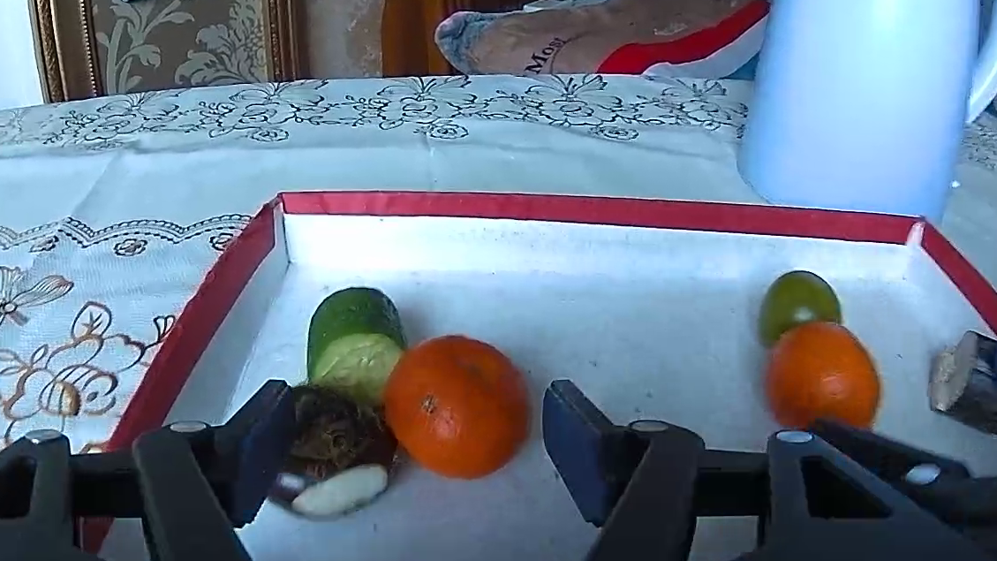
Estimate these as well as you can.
(1) Teleop here, how wide is the orange at column 458, row 398 so I can set the jaws in cm? Digits only.
Solution: 4.2
(2) Guess how far the red-rimmed white tray at column 630, row 299 is from the lens. Answer in cm. Digits only.
Solution: 26.6
(3) The white kettle at column 870, row 76 and the orange at column 458, row 398: which one is nearer to the camera?
Solution: orange
